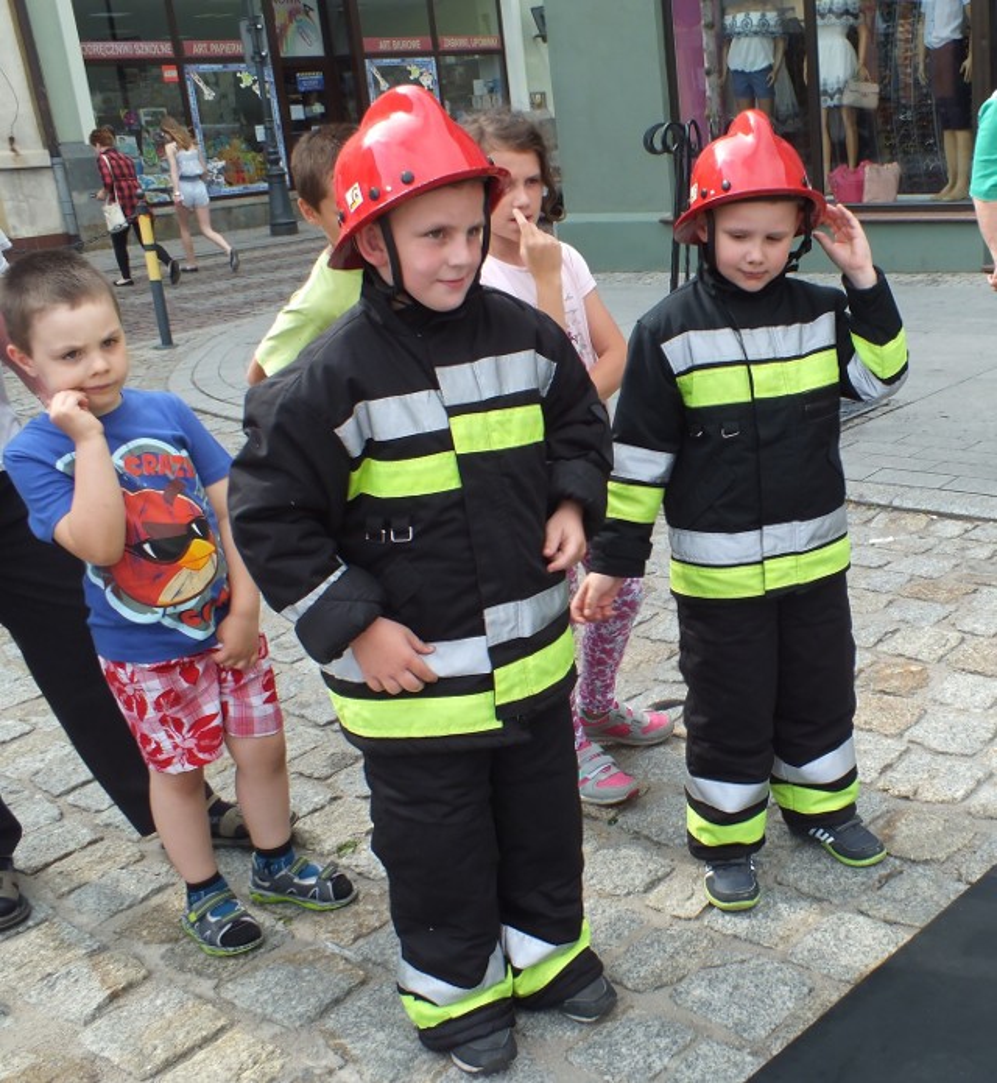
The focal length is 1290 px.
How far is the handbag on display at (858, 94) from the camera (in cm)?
1021.9
